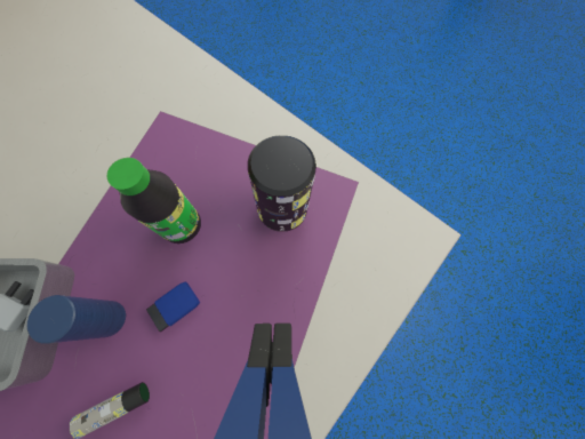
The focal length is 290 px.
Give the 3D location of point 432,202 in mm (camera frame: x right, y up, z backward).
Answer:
(644, 76, -1328)

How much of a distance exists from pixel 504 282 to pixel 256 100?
130.4cm

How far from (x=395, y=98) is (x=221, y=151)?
1387 mm

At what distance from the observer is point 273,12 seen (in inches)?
66.92

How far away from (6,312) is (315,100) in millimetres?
1453

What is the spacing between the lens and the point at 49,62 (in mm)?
457

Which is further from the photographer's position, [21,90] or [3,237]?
[21,90]

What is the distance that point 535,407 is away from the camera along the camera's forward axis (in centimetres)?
106.9

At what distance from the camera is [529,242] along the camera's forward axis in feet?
4.19

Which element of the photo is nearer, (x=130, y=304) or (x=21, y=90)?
(x=130, y=304)

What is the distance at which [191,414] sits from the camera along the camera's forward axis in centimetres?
30.8

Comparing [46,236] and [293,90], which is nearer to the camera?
[46,236]

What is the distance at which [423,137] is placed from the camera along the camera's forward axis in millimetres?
1442

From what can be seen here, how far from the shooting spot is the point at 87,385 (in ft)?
1.03

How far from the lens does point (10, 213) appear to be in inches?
14.75

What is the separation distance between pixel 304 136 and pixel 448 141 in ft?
4.25

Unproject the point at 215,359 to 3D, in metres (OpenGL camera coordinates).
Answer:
(-0.087, -0.158, -0.325)
